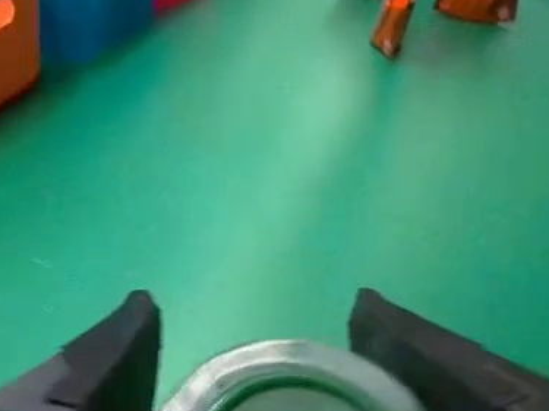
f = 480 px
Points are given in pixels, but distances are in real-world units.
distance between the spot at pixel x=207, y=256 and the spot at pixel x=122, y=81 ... 17.2 cm
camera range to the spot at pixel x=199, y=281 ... 21.9 cm
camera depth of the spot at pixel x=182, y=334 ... 19.8 cm
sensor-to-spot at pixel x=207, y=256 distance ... 23.1 cm
